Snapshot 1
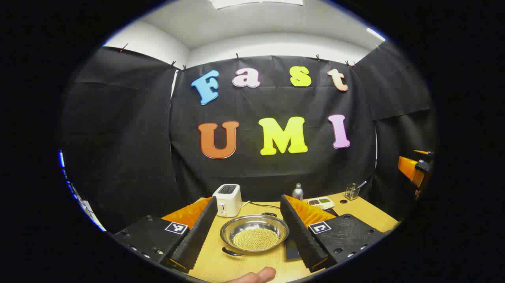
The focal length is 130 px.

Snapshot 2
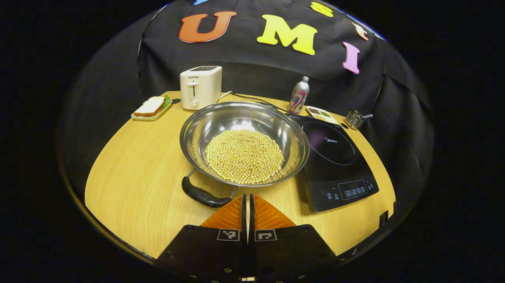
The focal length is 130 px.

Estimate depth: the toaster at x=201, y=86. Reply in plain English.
That's 32.8 centimetres.
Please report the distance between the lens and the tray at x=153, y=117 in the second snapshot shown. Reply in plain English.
About 30.7 centimetres from the camera.
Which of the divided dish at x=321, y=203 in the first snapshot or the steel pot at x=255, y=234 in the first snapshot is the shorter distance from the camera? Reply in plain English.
The steel pot is nearer the lens.
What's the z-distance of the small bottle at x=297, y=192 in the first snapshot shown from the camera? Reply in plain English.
The camera is 56.4 centimetres from the small bottle at x=297, y=192 in the first snapshot shown.
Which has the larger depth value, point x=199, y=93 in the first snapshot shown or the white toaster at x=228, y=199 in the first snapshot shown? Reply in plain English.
The more distant is point x=199, y=93 in the first snapshot shown.
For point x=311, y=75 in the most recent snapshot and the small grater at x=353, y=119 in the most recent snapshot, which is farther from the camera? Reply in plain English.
Point x=311, y=75 in the most recent snapshot is deeper.
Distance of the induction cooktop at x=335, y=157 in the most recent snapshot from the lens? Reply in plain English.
Around 25.8 centimetres.
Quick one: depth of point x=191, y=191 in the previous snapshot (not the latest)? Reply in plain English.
Looks like 85.0 centimetres.
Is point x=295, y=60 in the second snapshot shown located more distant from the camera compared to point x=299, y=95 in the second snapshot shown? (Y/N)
Y.
